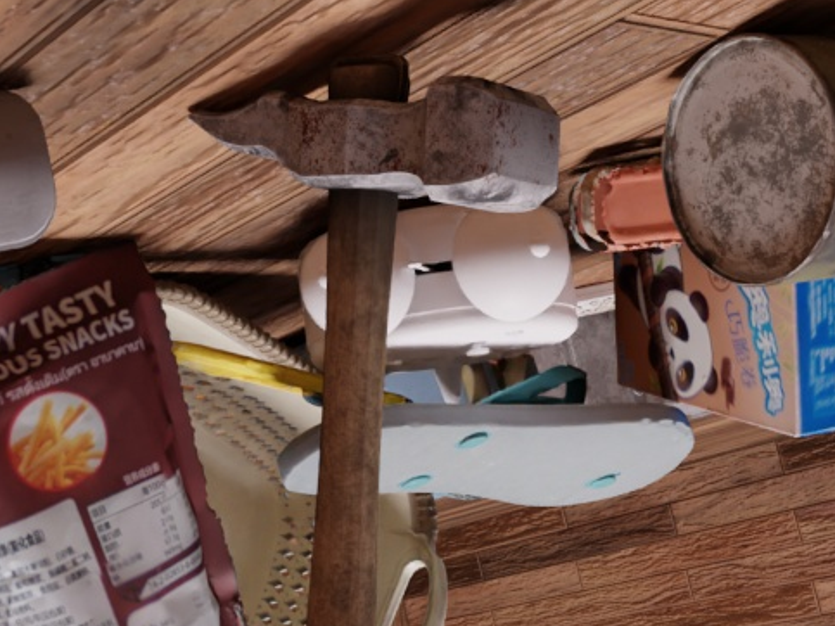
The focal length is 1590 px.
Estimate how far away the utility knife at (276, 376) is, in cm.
73.1
